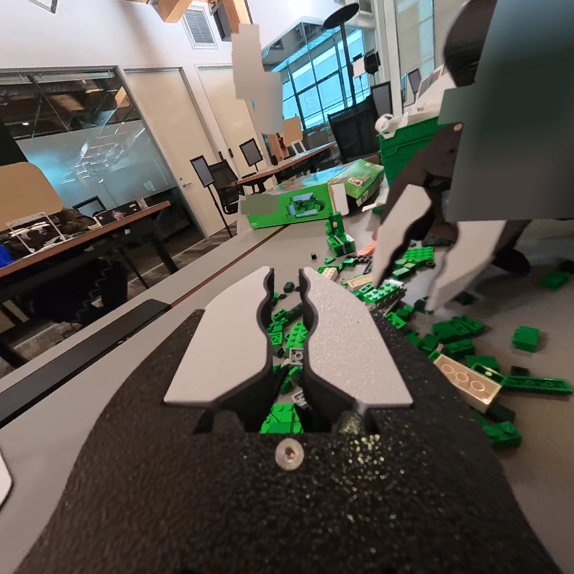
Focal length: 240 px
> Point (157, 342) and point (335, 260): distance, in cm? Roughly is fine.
Approx. 28 centimetres.
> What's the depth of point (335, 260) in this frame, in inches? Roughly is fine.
Approx. 14 inches.
